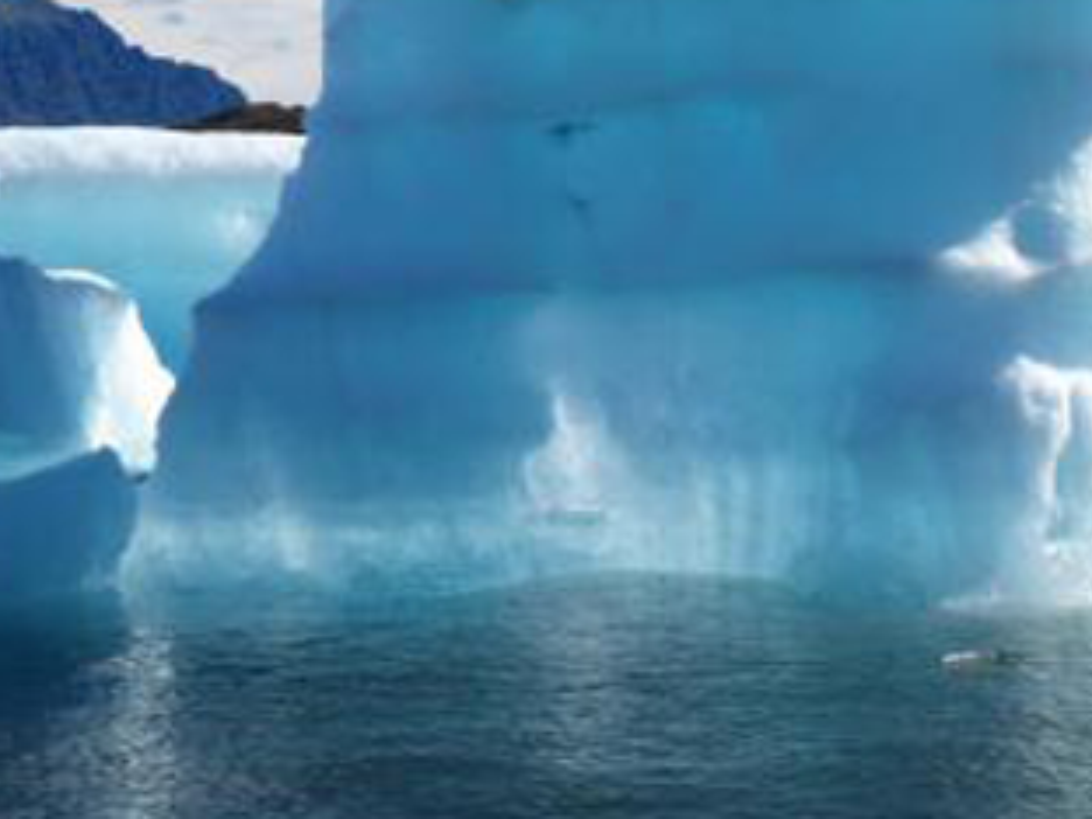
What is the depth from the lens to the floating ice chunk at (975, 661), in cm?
994.1
